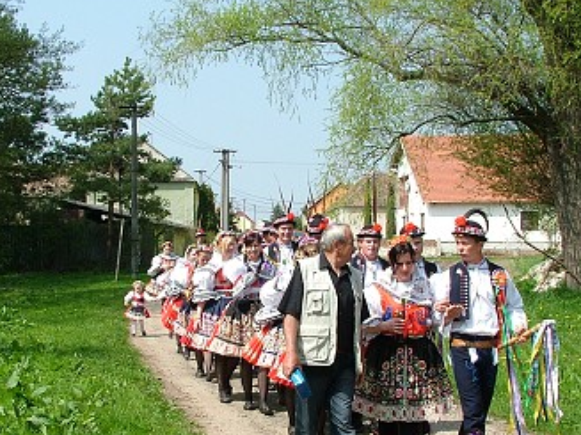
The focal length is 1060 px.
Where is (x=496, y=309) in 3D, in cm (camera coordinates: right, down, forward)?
(155, 70, 797)

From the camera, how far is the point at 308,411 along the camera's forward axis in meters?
7.70

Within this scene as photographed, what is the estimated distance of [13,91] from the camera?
1332 inches

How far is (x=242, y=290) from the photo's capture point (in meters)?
11.9

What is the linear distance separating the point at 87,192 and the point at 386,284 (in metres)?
54.8

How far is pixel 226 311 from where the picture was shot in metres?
12.1

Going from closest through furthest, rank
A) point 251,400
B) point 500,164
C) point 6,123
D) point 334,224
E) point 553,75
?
1. point 334,224
2. point 251,400
3. point 553,75
4. point 500,164
5. point 6,123

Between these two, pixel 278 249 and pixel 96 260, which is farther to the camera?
pixel 96 260

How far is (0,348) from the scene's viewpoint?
14831mm

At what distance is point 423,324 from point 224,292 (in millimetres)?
4667

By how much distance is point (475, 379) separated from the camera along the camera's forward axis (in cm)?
785

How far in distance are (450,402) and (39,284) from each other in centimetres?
3030

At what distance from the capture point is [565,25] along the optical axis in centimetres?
2052

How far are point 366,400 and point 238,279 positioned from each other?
13.6 feet

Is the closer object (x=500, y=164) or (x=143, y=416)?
(x=143, y=416)

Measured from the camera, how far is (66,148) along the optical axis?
55461 millimetres

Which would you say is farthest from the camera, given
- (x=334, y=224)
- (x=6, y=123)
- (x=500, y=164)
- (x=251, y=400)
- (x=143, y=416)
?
(x=6, y=123)

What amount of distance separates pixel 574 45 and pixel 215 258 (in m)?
10.7

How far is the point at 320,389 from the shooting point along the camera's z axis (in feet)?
25.0

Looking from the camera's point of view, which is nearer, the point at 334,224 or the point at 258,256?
the point at 334,224

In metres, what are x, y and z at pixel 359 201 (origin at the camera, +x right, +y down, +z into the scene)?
(1.60, -0.37, 24.60)

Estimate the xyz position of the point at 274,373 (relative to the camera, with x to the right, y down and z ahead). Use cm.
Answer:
(-14, 140, 946)

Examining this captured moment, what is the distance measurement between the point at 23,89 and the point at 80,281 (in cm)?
797
